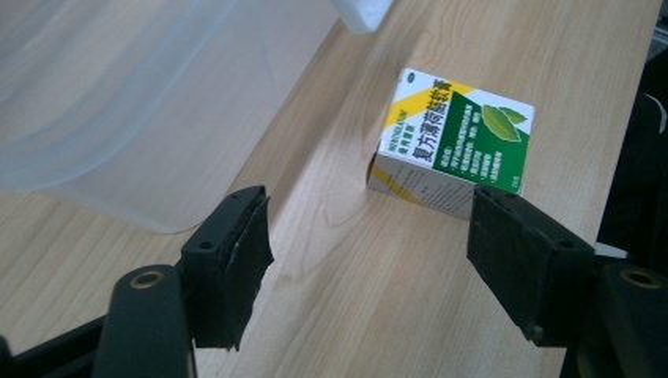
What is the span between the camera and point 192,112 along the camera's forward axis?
195mm

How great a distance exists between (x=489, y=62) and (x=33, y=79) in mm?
275

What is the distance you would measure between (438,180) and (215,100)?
0.134 m

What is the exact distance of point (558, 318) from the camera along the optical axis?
2.77 inches

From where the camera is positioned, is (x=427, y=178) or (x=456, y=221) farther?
(x=456, y=221)

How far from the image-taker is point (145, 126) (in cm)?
19.1

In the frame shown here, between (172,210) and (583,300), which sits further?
(172,210)

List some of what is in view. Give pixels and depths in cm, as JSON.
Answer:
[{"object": "small medicine box", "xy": [452, 142], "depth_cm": 14.5}]

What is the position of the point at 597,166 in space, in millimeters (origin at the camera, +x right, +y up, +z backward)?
(149, 12, -190)

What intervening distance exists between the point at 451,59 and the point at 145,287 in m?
0.209

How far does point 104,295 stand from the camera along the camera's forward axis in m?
0.162

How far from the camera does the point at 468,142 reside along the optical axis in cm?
14.5

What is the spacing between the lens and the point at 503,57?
0.697ft

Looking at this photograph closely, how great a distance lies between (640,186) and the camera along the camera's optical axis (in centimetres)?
22.8

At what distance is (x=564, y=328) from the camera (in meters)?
0.071

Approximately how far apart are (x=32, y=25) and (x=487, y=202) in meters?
0.280

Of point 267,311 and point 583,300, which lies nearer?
point 583,300

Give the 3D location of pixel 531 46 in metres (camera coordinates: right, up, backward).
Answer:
(0.127, 0.091, -0.216)
